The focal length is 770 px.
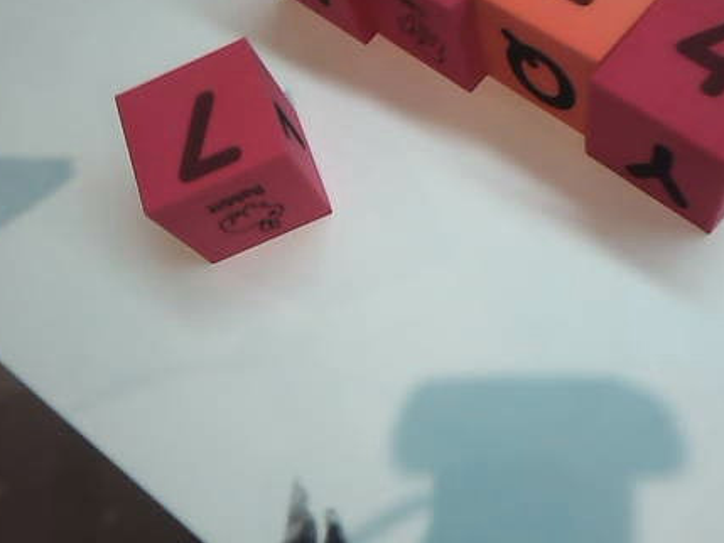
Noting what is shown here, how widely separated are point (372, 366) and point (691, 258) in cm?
11.2

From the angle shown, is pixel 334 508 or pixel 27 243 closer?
pixel 334 508

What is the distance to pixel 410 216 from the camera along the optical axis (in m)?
0.28

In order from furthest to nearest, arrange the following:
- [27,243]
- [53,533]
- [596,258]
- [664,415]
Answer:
[53,533] → [27,243] → [596,258] → [664,415]

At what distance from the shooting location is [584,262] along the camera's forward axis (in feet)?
0.85

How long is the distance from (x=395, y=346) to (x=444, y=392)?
0.02 m

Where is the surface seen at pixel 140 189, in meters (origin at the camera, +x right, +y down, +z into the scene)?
(-0.071, -0.027, 0.251)

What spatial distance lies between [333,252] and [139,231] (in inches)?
3.20

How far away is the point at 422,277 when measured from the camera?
10.64 inches

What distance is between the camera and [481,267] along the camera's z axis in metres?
0.27

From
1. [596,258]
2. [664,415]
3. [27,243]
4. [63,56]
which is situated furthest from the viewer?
[63,56]

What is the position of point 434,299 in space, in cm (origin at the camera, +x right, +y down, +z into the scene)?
(2.5, 1.0, 26.7)

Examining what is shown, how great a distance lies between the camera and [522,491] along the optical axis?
9.40 inches

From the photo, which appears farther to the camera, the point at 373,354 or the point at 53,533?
the point at 53,533

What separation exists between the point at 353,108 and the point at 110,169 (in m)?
0.10

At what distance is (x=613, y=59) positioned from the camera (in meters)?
0.23

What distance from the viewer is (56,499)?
109.3 cm

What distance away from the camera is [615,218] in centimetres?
26.0

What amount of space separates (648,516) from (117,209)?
224 millimetres

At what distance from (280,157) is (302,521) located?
11.7cm

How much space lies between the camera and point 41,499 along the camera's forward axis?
3.605ft

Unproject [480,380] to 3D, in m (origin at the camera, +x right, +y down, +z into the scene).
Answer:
(0.039, 0.036, 0.253)
